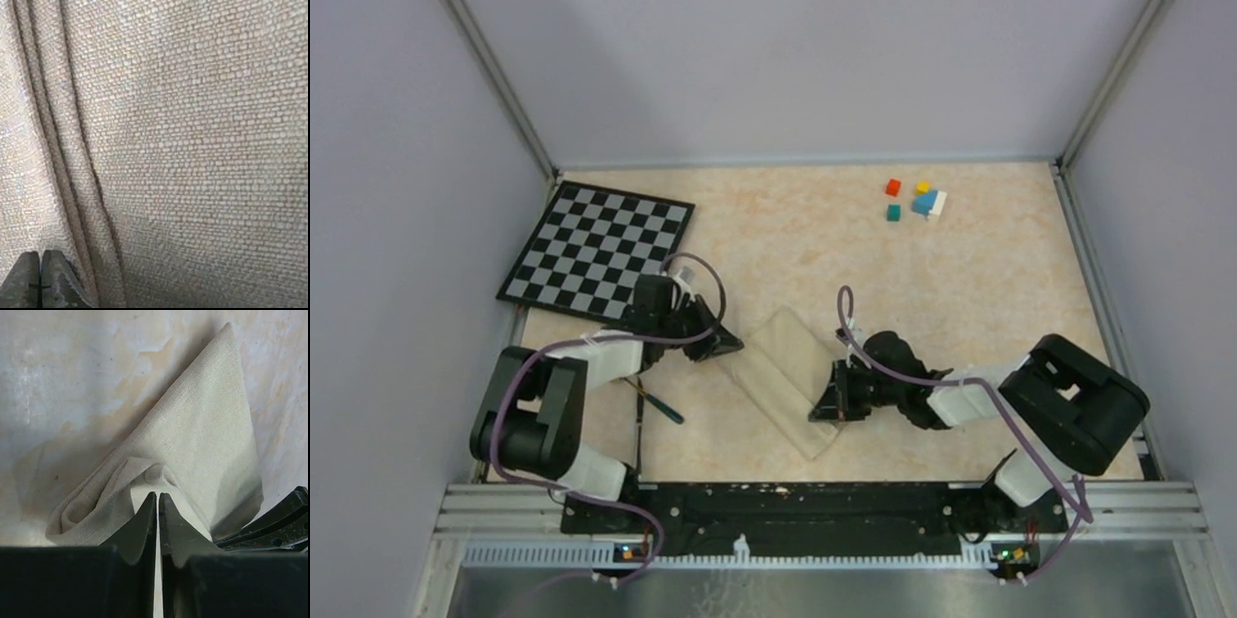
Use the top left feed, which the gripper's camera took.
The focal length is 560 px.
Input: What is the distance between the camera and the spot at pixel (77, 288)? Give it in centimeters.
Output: 11.2 centimeters
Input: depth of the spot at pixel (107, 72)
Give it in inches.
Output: 4.8 inches
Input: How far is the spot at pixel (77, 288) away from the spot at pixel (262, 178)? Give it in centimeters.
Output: 4.2 centimeters
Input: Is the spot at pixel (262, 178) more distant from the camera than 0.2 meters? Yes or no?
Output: No
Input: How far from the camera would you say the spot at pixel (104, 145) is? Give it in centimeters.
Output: 12.7 centimeters
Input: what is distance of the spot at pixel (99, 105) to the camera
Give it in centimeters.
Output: 12.6 centimeters
